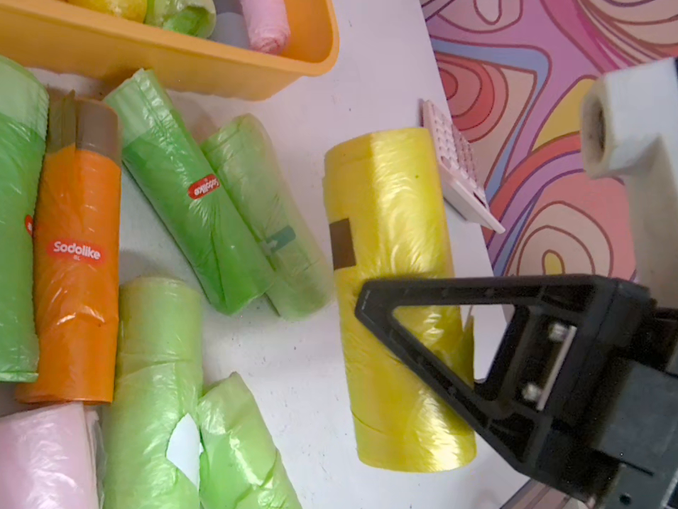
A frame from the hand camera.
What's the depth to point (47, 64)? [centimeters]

Approximately 24.0 cm

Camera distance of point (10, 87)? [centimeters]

Approximately 20.4 cm

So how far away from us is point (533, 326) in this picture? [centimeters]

Approximately 18.9 cm

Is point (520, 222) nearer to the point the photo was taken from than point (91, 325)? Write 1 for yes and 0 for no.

0

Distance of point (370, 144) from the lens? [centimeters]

Approximately 20.6 cm

